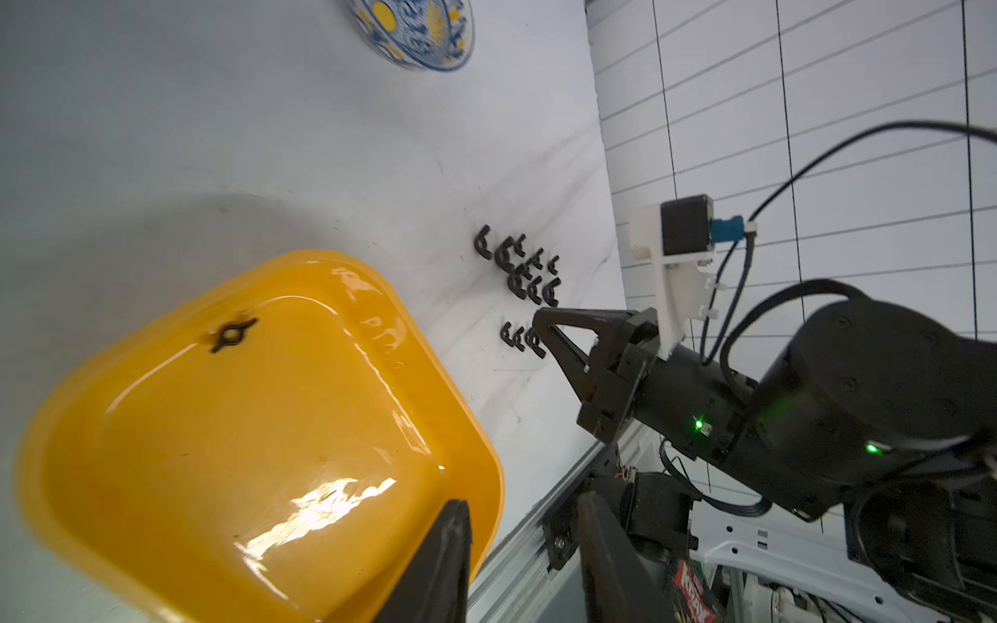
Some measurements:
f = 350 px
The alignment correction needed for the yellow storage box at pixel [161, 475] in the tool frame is 7.4 inches to the left and 2.8 inches down.
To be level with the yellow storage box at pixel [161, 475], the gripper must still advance 2.7 inches.
